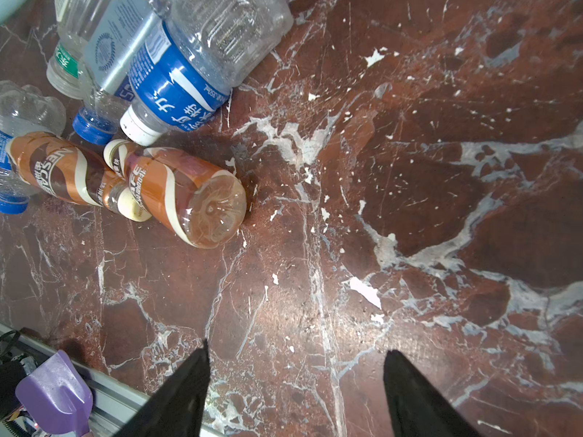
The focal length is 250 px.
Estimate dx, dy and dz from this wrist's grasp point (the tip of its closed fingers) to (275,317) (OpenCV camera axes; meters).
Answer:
(-0.014, 0.028, 0.116)

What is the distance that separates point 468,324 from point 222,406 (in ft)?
0.72

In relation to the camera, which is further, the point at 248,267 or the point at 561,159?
the point at 248,267

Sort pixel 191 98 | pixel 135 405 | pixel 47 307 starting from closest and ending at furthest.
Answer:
1. pixel 191 98
2. pixel 135 405
3. pixel 47 307

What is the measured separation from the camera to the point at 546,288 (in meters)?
0.14

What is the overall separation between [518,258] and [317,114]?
0.16 meters

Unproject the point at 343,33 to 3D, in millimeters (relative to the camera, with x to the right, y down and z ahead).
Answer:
(39, -130, 184)

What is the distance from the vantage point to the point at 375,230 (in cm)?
17.7

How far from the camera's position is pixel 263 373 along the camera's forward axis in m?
0.22

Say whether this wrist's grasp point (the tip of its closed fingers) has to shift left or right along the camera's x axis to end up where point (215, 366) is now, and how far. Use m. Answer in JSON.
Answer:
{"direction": "left", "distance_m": 0.073}

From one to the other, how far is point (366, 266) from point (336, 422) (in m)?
0.12

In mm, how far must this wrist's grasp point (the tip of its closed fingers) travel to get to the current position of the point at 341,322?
104

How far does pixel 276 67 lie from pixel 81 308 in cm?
36.6

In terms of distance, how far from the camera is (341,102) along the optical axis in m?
0.19

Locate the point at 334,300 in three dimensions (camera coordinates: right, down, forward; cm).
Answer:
(3.3, 6.0, 19.0)

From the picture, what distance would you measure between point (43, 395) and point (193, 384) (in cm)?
38.7

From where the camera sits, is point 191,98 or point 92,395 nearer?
point 191,98

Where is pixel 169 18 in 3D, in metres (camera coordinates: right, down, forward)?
(-0.084, -0.129, 0.171)

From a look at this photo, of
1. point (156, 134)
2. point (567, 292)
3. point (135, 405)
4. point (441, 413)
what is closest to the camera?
point (441, 413)

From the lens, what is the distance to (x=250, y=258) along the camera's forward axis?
0.720ft

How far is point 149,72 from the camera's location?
0.579ft

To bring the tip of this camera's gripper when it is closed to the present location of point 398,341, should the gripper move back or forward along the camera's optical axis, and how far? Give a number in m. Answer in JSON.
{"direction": "forward", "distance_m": 0.078}

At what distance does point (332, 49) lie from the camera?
188mm

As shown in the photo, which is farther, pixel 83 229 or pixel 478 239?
pixel 83 229

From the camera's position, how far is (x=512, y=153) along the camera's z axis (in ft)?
0.48

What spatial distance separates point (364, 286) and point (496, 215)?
9.2 centimetres

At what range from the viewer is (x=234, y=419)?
0.23m
